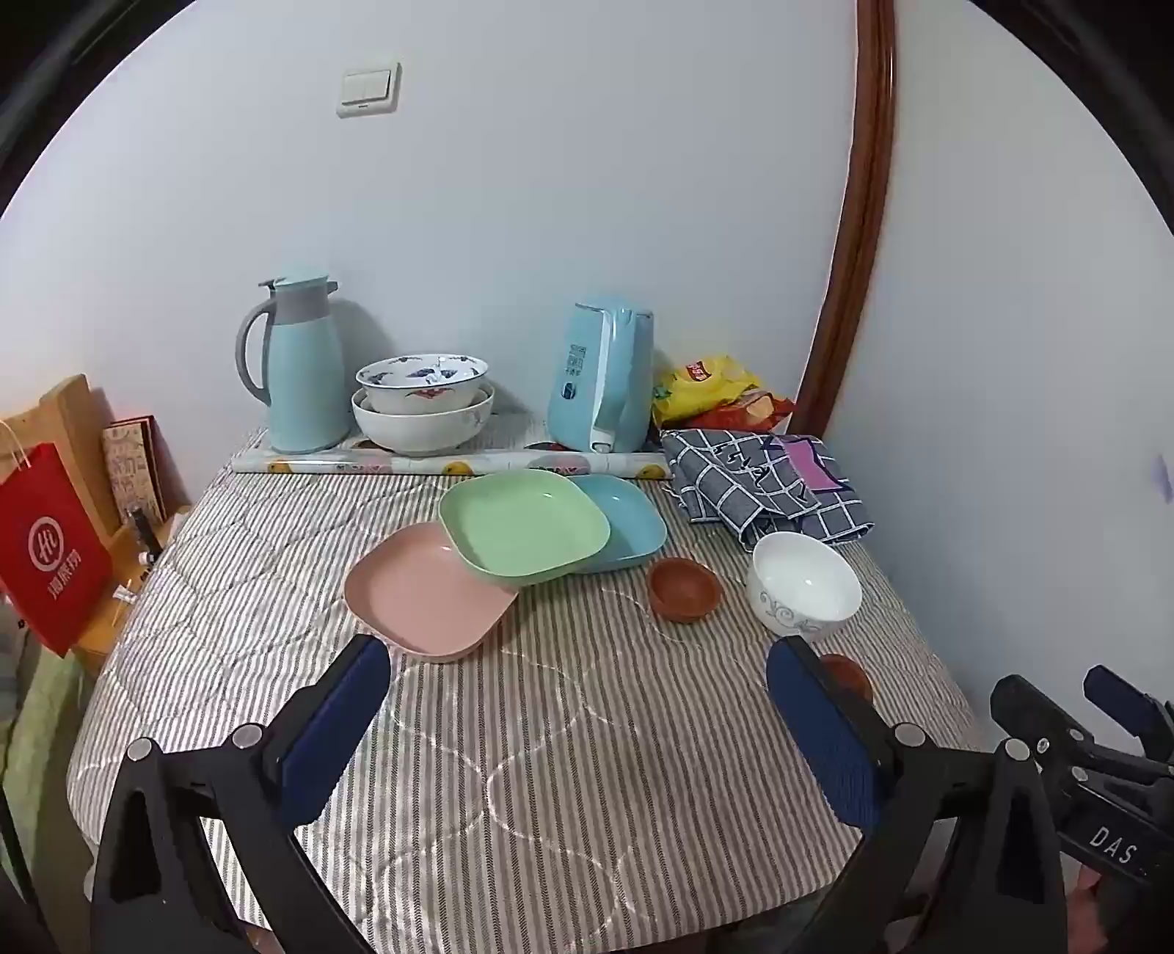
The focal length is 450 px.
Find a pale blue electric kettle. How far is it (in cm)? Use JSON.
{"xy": [601, 398], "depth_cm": 55.3}
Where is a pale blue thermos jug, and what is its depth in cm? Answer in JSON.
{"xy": [303, 389], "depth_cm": 50.2}
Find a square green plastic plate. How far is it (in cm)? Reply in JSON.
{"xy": [523, 528], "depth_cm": 43.3}
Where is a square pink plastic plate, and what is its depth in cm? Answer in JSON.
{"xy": [413, 588], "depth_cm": 39.1}
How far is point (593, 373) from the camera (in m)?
0.555
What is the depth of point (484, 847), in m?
0.226
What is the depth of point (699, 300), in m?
0.663
